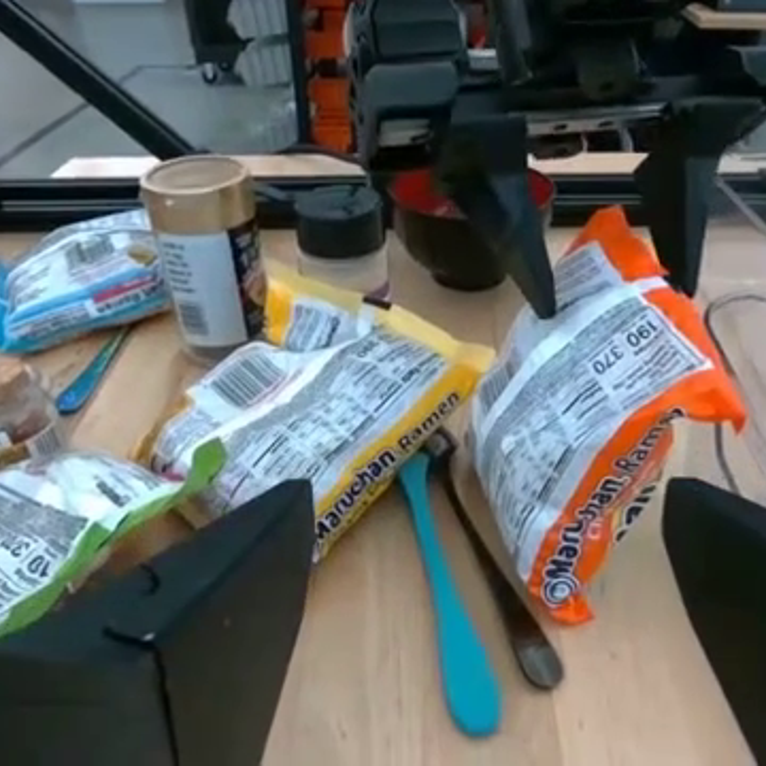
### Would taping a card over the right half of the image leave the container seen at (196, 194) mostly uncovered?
yes

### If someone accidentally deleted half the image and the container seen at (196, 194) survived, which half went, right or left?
right

